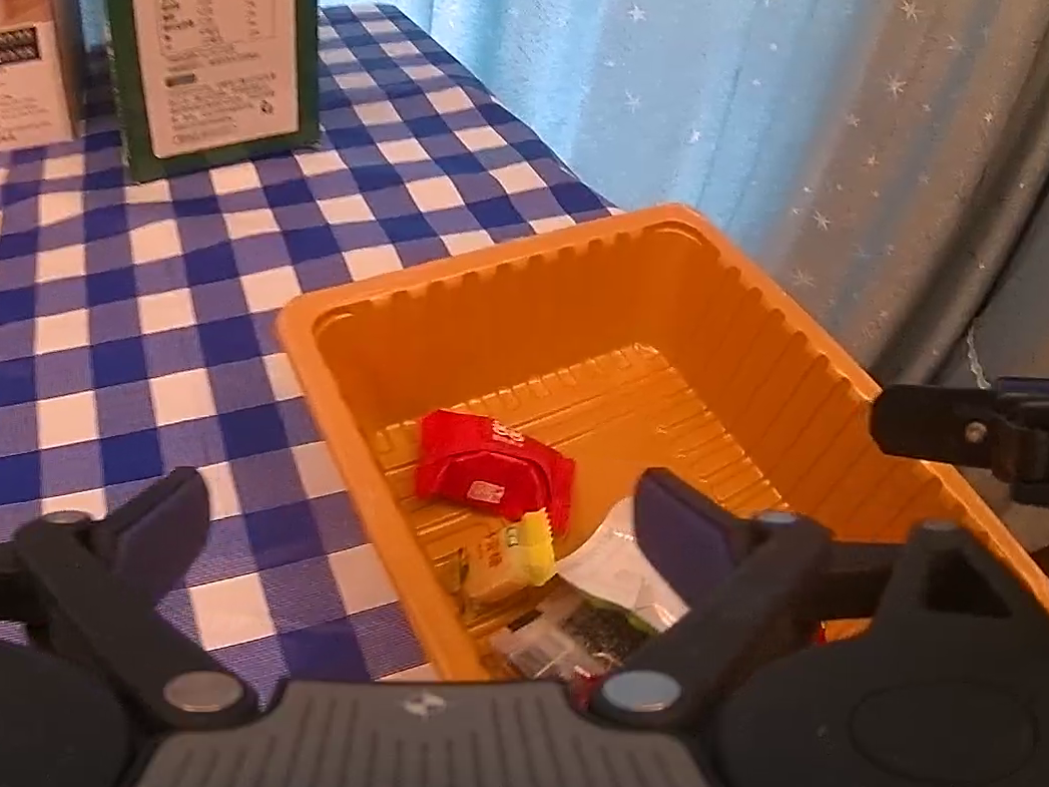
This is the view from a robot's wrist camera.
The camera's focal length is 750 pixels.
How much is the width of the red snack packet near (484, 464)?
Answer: 34 millimeters
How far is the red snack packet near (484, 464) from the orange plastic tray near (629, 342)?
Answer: 125 millimeters
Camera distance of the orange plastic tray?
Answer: 371 millimeters
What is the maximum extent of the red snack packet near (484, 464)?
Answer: 65 millimeters
